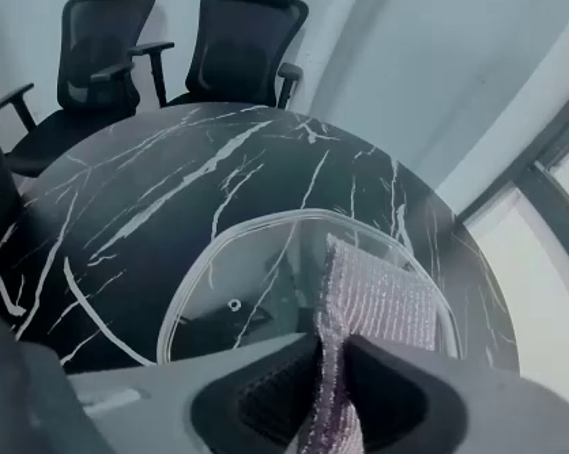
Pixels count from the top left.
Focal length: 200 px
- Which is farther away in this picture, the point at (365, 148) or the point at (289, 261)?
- The point at (365, 148).
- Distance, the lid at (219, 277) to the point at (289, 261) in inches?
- 2.8 in.
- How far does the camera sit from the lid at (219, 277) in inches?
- 7.6 in.
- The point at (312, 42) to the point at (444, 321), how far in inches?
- 38.9 in.
